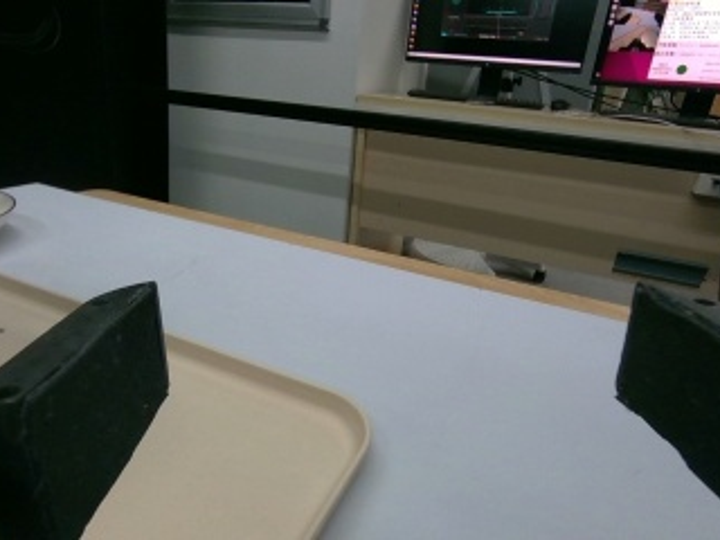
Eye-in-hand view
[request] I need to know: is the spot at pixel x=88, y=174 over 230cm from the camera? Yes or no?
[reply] no
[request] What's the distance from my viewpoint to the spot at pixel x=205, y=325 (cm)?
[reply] Around 34cm.
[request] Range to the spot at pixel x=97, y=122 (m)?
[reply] Somewhere near 1.29m.
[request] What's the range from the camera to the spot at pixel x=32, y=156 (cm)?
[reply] Close to 117cm.
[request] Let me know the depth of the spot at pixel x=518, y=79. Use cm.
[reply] I'd estimate 166cm.
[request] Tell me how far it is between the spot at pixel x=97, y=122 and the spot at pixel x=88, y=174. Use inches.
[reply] That's roughly 6in.
